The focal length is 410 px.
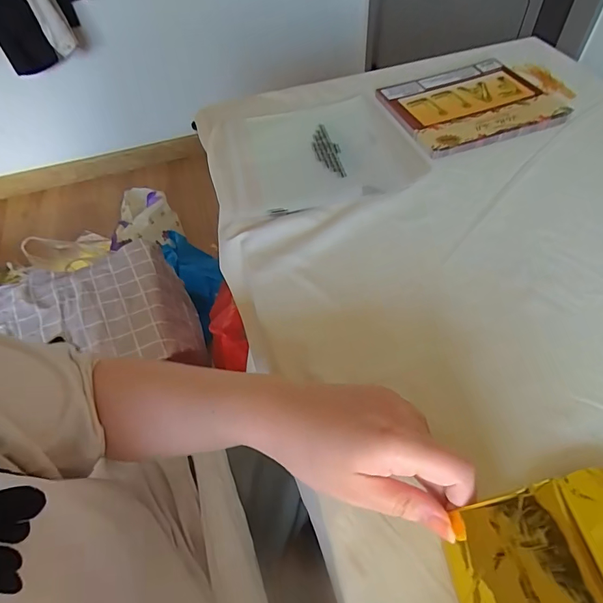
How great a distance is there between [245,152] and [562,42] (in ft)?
2.475

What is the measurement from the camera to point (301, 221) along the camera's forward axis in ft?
1.470

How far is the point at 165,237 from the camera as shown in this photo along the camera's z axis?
127.0 cm

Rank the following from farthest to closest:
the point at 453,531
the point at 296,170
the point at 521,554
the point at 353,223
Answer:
1. the point at 296,170
2. the point at 353,223
3. the point at 453,531
4. the point at 521,554

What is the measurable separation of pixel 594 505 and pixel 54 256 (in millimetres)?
1399

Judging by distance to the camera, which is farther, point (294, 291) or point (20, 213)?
point (20, 213)

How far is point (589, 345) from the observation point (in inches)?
13.27

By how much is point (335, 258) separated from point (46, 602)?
1.093 ft

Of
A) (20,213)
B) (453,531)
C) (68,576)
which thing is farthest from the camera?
(20,213)

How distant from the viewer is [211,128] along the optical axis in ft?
1.860

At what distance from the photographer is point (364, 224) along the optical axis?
442 mm

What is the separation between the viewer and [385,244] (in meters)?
0.420

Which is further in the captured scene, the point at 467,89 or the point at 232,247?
the point at 467,89

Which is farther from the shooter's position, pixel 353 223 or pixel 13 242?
pixel 13 242

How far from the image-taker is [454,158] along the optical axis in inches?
19.66

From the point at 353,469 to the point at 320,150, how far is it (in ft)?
1.325

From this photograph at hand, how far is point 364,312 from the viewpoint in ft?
1.223

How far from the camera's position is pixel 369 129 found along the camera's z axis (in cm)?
53.4

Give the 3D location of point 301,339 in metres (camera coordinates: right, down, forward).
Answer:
(0.000, 0.035, 0.377)

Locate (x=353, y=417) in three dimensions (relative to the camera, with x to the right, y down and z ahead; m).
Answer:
(0.032, 0.070, 0.247)

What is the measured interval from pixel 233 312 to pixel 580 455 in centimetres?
46.2

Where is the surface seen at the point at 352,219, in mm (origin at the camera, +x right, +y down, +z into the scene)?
(56, -90, 447)

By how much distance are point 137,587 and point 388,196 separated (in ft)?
1.422
